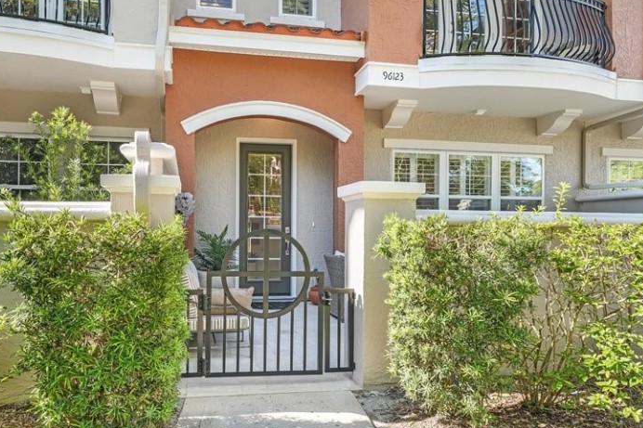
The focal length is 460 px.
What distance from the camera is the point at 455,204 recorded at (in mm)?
9031

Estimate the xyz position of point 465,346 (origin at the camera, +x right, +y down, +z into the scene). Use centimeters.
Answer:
(104, 98, 349)

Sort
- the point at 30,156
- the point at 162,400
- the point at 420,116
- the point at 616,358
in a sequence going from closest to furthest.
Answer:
the point at 162,400 → the point at 616,358 → the point at 30,156 → the point at 420,116

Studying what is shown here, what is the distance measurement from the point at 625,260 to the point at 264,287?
301 centimetres

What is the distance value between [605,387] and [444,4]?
6.15 metres

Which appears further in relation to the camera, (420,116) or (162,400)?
(420,116)

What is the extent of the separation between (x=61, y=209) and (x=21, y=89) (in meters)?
5.09

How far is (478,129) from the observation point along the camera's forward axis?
29.6ft

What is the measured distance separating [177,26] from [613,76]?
22.5 ft

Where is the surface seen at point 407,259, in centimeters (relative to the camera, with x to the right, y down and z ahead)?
(65, 36, 370)

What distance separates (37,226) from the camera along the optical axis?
9.07 ft

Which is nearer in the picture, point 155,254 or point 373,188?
point 155,254

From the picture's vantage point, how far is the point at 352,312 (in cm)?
435

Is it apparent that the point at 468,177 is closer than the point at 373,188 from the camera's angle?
No

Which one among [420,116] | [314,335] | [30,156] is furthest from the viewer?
[420,116]

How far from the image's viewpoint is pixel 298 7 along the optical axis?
8.26 m

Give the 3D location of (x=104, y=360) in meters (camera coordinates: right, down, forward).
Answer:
(-1.36, 0.92, 2.70)

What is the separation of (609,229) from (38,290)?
13.9 ft

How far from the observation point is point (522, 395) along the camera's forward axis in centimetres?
403

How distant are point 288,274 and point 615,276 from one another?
2662 mm

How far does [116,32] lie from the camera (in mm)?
6121

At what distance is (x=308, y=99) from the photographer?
722 cm

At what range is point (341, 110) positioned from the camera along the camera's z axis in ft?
24.2
